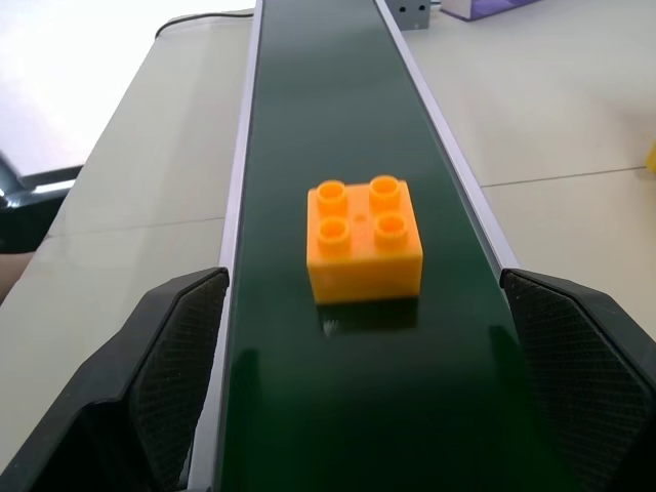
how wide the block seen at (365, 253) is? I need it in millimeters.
28
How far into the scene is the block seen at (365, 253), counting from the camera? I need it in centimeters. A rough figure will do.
10
